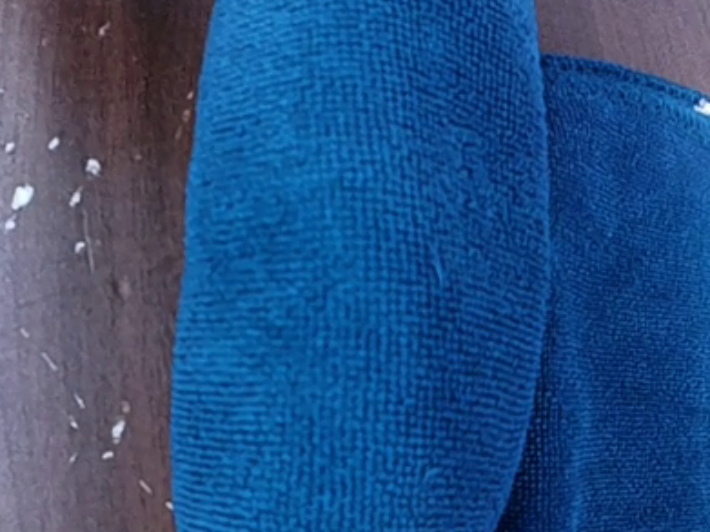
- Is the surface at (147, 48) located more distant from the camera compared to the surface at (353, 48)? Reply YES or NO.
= YES
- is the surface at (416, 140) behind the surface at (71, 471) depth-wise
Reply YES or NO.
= NO
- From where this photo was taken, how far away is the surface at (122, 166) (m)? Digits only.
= 0.115
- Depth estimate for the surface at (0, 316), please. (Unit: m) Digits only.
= 0.103
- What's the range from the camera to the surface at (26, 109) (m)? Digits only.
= 0.112
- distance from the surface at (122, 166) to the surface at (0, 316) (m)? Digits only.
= 0.038
